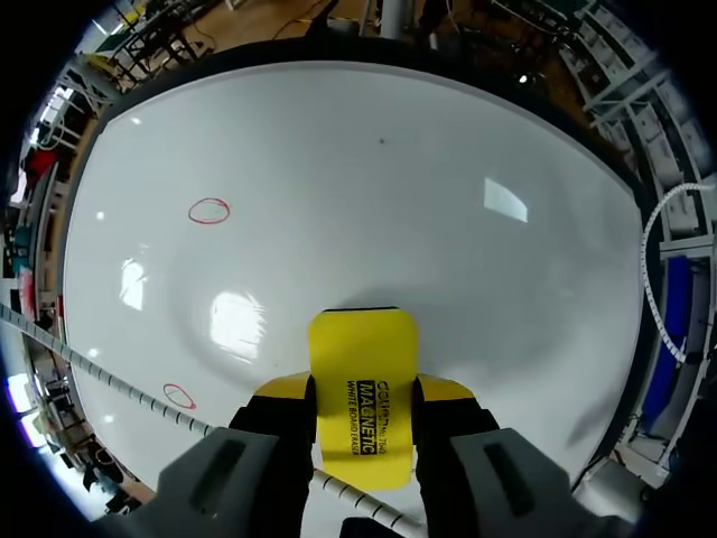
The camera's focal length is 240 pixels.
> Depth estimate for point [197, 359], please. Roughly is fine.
Approximately 5 inches.
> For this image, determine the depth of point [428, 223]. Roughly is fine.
Approximately 6 inches.
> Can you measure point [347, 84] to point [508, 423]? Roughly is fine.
Approximately 12 inches.
